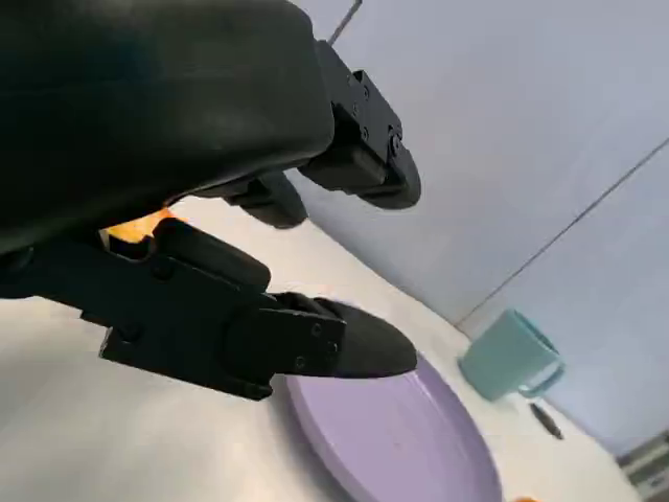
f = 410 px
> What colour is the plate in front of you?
The plate is light purple.
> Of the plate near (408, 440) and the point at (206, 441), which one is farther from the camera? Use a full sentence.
Depth comparison of the point at (206, 441) and the plate near (408, 440): the farther is the plate near (408, 440).
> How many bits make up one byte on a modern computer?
Eight bits
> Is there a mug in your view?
Yes, there is a mug near the wall.
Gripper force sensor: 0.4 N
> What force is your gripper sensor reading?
0.4 N
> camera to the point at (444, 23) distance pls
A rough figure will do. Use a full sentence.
Seen from the camera, the point at (444, 23) lies at a depth of 48 centimeters.
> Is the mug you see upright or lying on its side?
Upright
